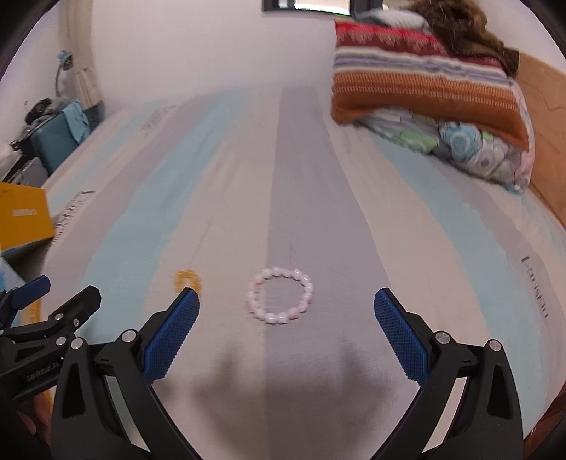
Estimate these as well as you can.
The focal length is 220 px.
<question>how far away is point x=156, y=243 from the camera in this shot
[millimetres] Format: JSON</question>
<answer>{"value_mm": 276}</answer>
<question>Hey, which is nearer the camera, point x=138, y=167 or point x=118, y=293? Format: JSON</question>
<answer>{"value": "point x=118, y=293"}</answer>
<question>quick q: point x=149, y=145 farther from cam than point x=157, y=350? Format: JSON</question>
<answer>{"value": true}</answer>
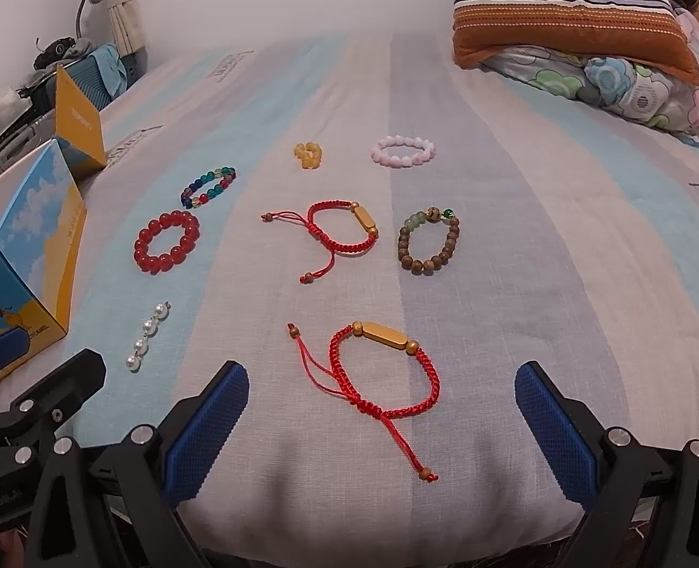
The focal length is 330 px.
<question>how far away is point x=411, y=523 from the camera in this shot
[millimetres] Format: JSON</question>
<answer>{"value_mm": 129}</answer>
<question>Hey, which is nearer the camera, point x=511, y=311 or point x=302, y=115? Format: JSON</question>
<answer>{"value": "point x=511, y=311"}</answer>
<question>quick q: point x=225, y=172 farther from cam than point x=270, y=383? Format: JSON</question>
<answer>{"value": true}</answer>
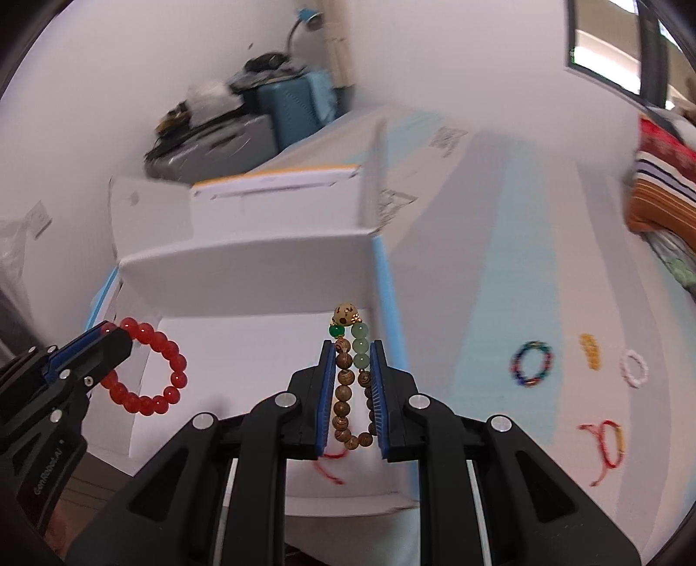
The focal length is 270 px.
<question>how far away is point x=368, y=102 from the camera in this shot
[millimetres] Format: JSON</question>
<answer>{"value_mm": 1070}</answer>
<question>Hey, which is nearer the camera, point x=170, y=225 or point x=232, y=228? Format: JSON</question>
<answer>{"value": "point x=170, y=225"}</answer>
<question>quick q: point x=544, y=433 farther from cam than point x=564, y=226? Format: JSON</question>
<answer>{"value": false}</answer>
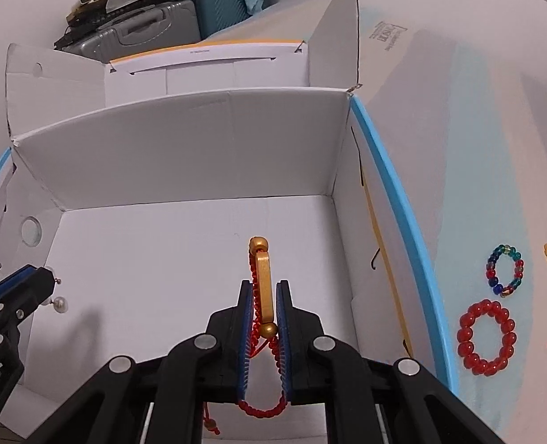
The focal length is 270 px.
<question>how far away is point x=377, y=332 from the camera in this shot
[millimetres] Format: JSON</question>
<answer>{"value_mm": 152}</answer>
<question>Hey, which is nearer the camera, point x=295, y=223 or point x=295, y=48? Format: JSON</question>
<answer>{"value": "point x=295, y=223"}</answer>
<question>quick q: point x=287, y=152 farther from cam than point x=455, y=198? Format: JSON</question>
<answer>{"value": false}</answer>
